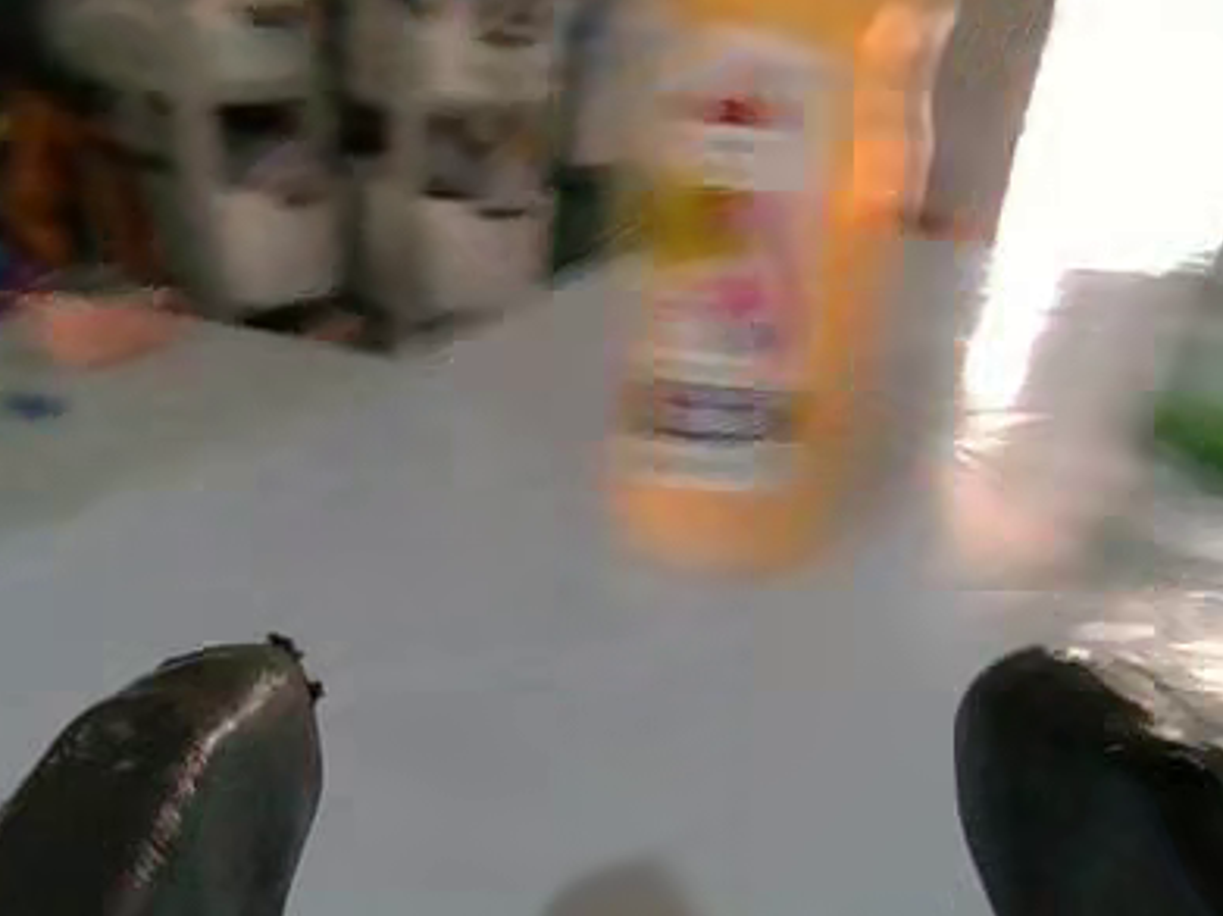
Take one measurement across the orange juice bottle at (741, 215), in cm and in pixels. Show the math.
True size ≈ 5.4 cm
Endpoints: (646, 201), (884, 237)
Size in pixels = √((884 - 646)² + (237 - 201)²) = 241 px
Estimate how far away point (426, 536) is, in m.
0.311
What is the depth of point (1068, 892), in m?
0.084
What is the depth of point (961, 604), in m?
0.304
